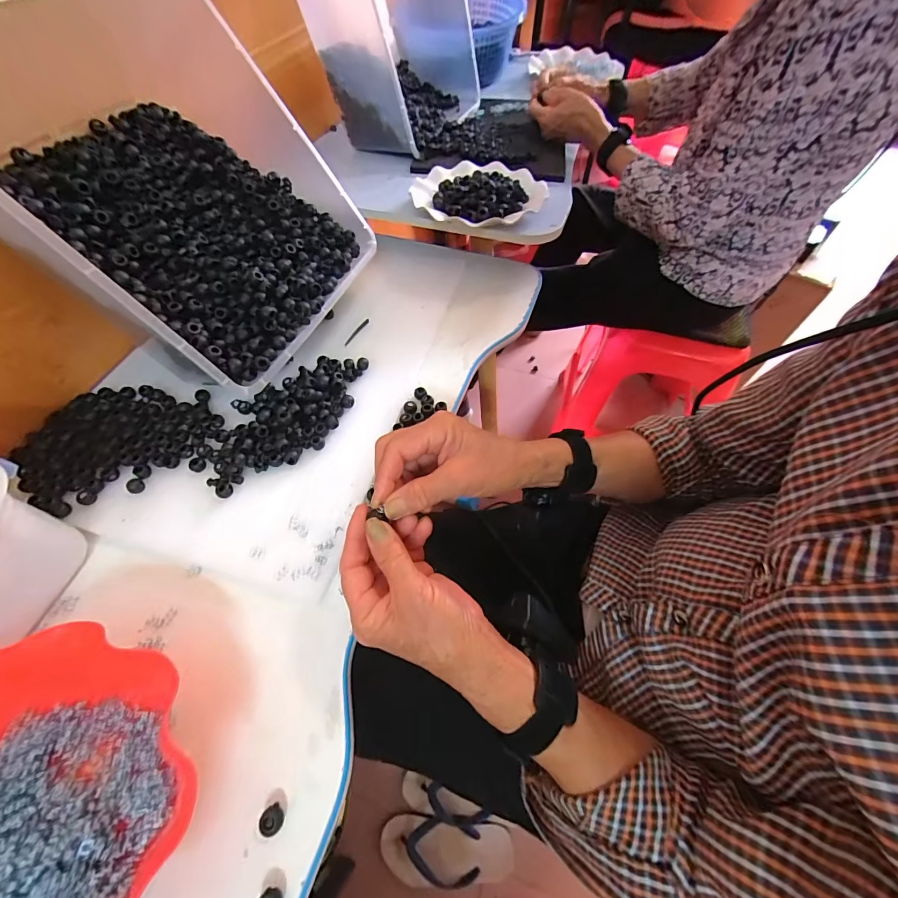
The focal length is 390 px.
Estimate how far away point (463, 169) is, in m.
0.533
